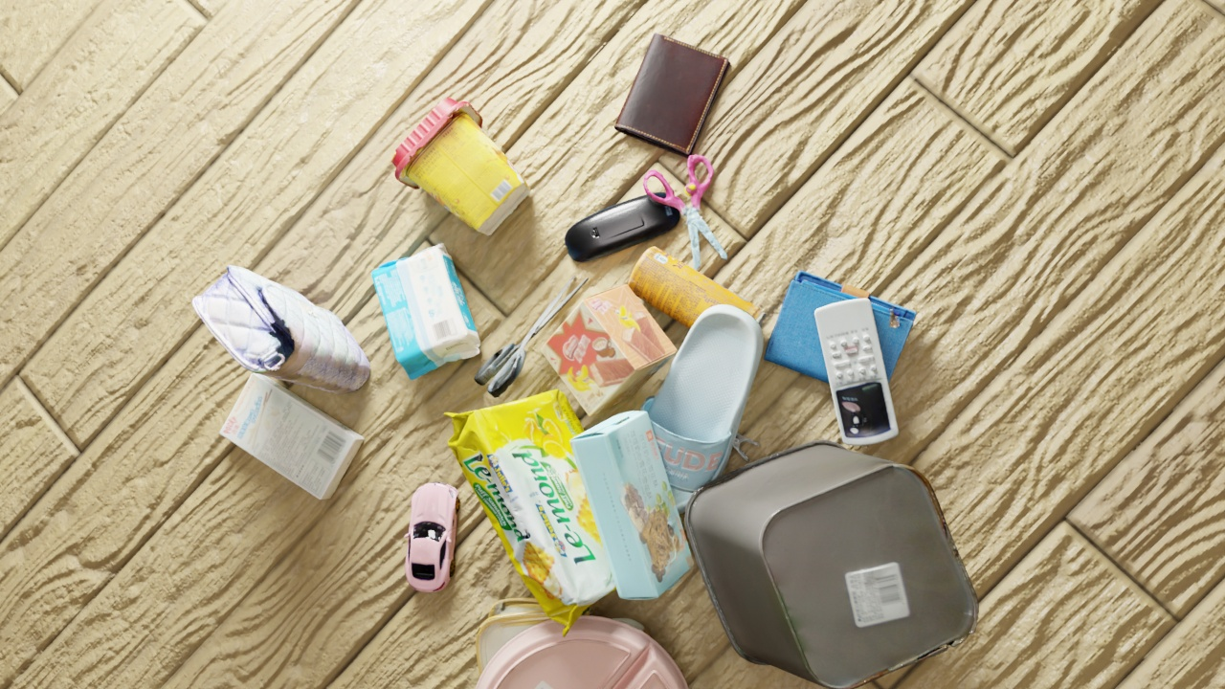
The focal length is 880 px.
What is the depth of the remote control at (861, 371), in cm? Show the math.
Opposite edges: (841, 301), (871, 444)
Real size across the line of sight ≈ 15.1 cm
Size in pixels = √((871 − 841)² + (444 − 301)²) = 146 px
Distance from the camera = focal length × real size ÷ size in pixels = 880 × 15.1 ÷ 146 = 91.0 cm
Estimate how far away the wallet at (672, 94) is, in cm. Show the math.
Opposite edges: (692, 46), (651, 143)
Real size across the line of sight ≈ 12.0 cm
Size in pixels = √((692 − 651)² + (143 − 46)²) = 105 px
Distance from the camera = focal length × real size ÷ size in pixels = 880 × 12.0 ÷ 105 = 100.6 cm
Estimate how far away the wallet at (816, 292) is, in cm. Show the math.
Opposite edges: (778, 313), (899, 356)
Real size across the line of sight ≈ 13.6 cm
Size in pixels = √((899 − 778)² + (356 − 313)²) = 128 px
Distance from the camera = focal length × real size ÷ size in pixels = 880 × 13.6 ÷ 128 = 93.5 cm
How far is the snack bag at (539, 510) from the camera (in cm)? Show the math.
Opposite edges: (450, 413), (566, 632)
Real size across the line of sight ≈ 25.8 cm
Size in pixels = √((566 − 450)² + (632 − 413)²) = 248 px
Distance from the camera = focal length × real size ÷ size in pixels = 880 × 25.8 ÷ 248 = 91.5 cm
